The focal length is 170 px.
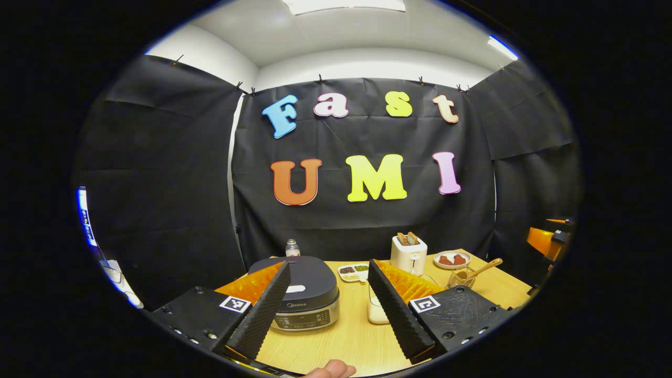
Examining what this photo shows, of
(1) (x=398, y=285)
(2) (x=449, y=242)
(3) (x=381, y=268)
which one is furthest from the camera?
(2) (x=449, y=242)

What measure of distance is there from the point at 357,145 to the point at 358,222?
0.493 m

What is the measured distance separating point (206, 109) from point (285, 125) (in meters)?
0.564

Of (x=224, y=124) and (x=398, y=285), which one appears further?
(x=224, y=124)

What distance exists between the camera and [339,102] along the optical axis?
37.15 inches

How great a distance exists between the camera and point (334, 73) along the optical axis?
1.040 metres

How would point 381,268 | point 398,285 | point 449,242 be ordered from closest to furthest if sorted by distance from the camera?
point 398,285
point 381,268
point 449,242

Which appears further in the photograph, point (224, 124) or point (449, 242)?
point (224, 124)

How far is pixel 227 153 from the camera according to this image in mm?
896

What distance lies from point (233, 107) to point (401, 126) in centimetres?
114.6

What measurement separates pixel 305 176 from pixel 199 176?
63.8 centimetres

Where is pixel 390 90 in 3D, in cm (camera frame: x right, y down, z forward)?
(38.2, -79.1, 90.6)

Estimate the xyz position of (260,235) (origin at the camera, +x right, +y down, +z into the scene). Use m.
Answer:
(-0.471, 0.317, 0.943)

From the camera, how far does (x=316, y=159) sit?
3.077 ft

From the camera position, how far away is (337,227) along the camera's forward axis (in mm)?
907

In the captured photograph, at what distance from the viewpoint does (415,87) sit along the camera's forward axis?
2.863ft

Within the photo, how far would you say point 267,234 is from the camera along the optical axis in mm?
933

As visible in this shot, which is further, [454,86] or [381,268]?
[454,86]

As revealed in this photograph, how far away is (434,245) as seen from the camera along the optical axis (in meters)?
0.792

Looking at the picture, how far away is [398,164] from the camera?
89.7 cm

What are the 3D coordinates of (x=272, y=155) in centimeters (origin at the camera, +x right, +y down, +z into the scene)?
(-38.8, -25.0, 96.0)

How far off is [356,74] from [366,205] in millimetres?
1113

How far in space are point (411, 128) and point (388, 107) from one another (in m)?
0.216
